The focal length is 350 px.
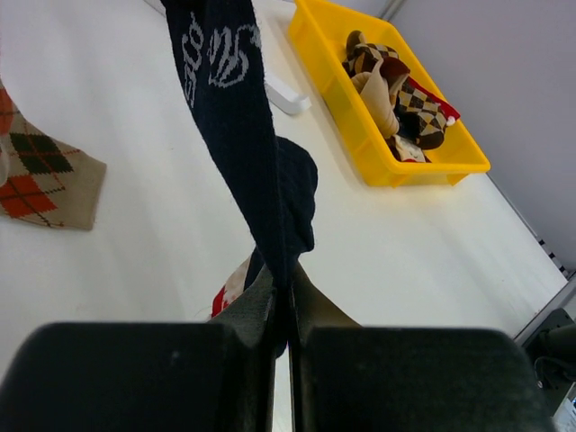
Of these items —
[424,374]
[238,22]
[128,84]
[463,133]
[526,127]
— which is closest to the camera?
[424,374]

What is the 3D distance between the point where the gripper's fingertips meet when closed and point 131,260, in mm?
192

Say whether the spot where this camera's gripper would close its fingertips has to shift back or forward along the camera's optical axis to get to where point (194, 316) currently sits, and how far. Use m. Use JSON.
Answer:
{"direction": "forward", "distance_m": 0.143}

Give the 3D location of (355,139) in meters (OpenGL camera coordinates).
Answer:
(0.095, 0.110, -0.498)

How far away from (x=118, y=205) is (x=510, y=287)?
21.39 inches

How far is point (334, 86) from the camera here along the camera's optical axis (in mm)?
527

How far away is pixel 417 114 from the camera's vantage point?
552 mm

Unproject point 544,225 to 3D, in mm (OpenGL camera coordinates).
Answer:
(528, -15, -722)

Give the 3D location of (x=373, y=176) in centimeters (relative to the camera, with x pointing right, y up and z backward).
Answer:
(11.6, 5.6, -48.1)

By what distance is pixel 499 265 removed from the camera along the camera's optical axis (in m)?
0.543

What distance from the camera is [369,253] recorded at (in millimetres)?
426

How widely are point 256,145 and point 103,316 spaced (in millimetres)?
230

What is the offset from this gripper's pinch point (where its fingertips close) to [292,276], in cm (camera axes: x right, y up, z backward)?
(0.5, 0.0, 3.6)

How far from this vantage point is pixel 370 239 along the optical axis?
439 mm

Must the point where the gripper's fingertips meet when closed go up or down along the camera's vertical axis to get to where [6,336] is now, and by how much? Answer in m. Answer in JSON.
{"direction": "down", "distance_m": 0.059}

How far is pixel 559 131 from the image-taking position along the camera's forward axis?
2.218 feet

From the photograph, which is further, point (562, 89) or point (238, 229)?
point (562, 89)

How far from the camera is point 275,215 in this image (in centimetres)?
10.2

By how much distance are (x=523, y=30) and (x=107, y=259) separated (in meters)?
0.836

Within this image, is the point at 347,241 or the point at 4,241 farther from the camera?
the point at 347,241

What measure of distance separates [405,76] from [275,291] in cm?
46.8

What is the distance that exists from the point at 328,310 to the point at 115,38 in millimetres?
463

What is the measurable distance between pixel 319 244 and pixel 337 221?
0.156 ft

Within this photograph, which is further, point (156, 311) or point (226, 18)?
point (156, 311)

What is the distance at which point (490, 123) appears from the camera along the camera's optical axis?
76.4 cm

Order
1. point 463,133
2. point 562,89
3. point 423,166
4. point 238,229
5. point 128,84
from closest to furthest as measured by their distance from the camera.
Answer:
1. point 238,229
2. point 128,84
3. point 423,166
4. point 463,133
5. point 562,89

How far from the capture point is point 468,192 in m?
0.618
